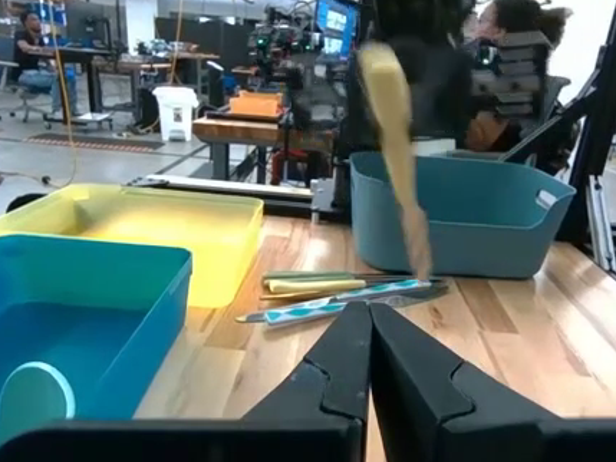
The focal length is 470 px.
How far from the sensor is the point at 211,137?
1.788m

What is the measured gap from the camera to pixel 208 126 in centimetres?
177.8

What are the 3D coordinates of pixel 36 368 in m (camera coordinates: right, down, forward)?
(-0.115, 0.058, 0.199)

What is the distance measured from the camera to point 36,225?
1.772ft

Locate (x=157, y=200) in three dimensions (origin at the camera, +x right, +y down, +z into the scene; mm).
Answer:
(-211, -43, 665)

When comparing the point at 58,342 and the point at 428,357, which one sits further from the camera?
the point at 58,342

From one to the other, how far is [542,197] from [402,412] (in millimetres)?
650

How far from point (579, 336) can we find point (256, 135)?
145.9 cm

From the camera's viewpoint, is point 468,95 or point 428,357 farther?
point 468,95

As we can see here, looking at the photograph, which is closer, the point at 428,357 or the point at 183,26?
the point at 428,357

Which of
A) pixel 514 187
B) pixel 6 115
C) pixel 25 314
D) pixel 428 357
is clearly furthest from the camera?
pixel 6 115

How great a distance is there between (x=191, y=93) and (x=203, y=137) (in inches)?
130.99

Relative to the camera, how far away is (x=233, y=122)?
181.5cm

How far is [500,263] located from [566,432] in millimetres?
582

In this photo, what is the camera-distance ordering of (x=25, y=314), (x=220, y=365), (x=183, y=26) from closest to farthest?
(x=220, y=365)
(x=25, y=314)
(x=183, y=26)

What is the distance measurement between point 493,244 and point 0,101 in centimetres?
614.3

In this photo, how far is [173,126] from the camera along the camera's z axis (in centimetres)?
495.2

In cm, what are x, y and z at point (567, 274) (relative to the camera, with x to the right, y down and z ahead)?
(35.8, 6.0, 62.0)

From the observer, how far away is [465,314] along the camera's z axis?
49.4 centimetres

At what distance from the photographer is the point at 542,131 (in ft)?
2.282

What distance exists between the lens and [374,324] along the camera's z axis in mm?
90

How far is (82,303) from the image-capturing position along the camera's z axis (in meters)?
0.466

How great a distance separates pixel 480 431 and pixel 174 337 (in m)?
0.404
